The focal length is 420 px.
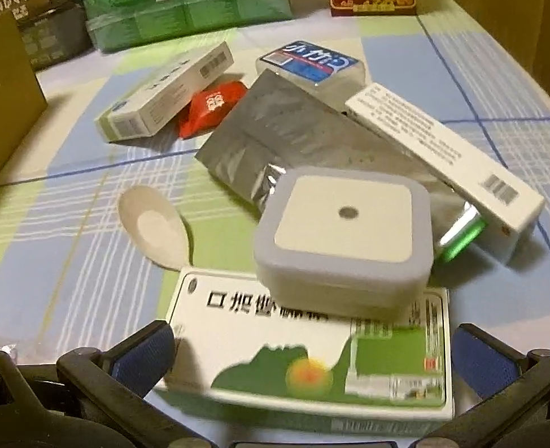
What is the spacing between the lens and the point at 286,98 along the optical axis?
0.258m

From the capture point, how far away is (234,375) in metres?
0.146

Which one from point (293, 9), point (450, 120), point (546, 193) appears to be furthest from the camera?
point (293, 9)

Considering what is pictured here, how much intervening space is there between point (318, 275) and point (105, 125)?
266 millimetres

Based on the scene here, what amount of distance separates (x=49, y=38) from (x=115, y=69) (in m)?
0.147

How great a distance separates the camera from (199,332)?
0.158 m

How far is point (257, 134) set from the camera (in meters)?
0.241

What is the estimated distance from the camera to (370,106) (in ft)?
0.771

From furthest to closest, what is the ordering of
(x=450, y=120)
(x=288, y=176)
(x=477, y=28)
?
(x=477, y=28)
(x=450, y=120)
(x=288, y=176)

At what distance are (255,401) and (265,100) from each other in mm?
188

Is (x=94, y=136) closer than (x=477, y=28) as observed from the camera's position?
Yes

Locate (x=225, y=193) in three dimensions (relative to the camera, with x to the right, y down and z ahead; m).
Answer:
(-0.033, -0.020, 0.281)

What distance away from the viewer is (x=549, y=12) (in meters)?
0.627

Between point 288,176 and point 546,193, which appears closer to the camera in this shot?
point 288,176

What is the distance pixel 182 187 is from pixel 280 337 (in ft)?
0.556

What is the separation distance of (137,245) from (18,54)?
0.303 metres

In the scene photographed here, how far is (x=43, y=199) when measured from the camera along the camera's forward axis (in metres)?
0.315

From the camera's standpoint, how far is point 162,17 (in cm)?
47.5

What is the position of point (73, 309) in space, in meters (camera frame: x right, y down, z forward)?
(-0.123, 0.051, 0.231)

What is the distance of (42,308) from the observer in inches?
9.23

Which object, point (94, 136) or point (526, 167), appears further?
point (94, 136)

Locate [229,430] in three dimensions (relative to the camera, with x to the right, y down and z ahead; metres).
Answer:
(-0.020, 0.085, 0.160)

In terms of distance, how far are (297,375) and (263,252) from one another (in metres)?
0.046
